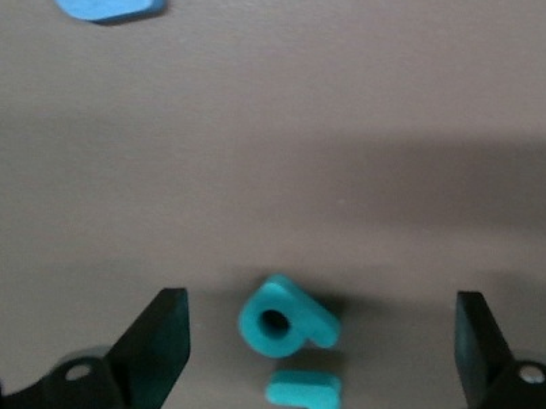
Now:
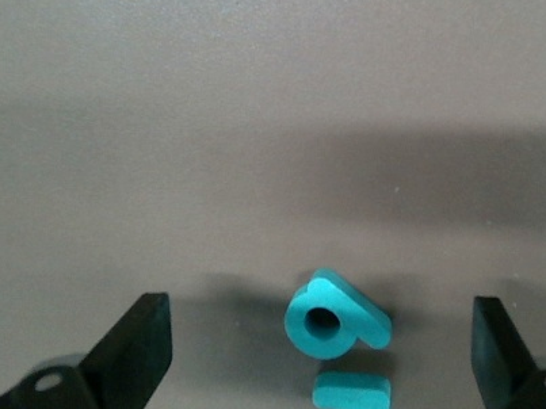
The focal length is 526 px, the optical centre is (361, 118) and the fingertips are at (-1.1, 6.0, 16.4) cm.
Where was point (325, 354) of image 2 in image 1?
[277, 353]
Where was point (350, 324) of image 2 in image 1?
[300, 325]
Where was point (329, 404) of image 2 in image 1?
[282, 399]
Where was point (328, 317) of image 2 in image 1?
[280, 319]
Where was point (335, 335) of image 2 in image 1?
[286, 335]
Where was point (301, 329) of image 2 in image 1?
[254, 330]
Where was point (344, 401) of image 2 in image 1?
[296, 397]
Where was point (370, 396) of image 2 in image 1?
[319, 392]
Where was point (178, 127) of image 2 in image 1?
[142, 146]
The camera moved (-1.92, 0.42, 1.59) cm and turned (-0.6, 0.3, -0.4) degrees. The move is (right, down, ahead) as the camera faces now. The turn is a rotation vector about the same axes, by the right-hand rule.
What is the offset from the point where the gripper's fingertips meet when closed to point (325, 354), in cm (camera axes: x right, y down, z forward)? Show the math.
In image 1: (277, 353)
Lens distortion: small
Without the rotation = (277, 353) rotated by (0.6, -0.3, 0.4) degrees = (273, 346)
Parallax in x = 273 - 325 = -52 px
Pixels from centre = 273 - 361 = -88 px
Depth = (focal length · move right - pixels from centre · move ahead) / parallax = (526 · (-1.92) - (-88) · 1.59) / (-52) = (-1009.92 - (-139.92)) / (-52) = -870 / (-52) = 16.7 cm
Right of the camera = (x - centre x) · depth / focal length = (325 - 361) · 16.7 / 526 = -1.1 cm
Down from the camera = (y - centre y) · depth / focal length = (354 - 118) · 16.7 / 526 = 7.5 cm
Offset = (right, down, depth) - fingertips = (-1.1, 7.5, 16.7) - (-1.1, 6.0, 16.4) = (0.0, 1.5, 0.3) cm
Would the fingertips close on that exact spot? maybe
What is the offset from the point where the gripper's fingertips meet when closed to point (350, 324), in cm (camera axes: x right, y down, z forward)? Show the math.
In image 1: (300, 325)
Lens distortion: small
Without the rotation = (300, 325) rotated by (0.6, -0.3, 0.4) degrees = (296, 318)
Parallax in x = 296 - 350 = -54 px
Pixels from centre = 296 - 361 = -65 px
Depth = (focal length · move right - pixels from centre · move ahead) / parallax = (526 · (-1.92) - (-65) · 1.59) / (-54) = (-1009.92 - (-103.35)) / (-54) = -906.57 / (-54) = 16.8 cm
Right of the camera = (x - centre x) · depth / focal length = (350 - 361) · 16.8 / 526 = -0.4 cm
Down from the camera = (y - centre y) · depth / focal length = (324 - 118) · 16.8 / 526 = 6.6 cm
Offset = (right, down, depth) - fingertips = (-0.4, 6.6, 16.8) - (-1.1, 6.0, 16.4) = (0.7, 0.6, 0.4) cm
Would the fingertips close on that exact spot? yes
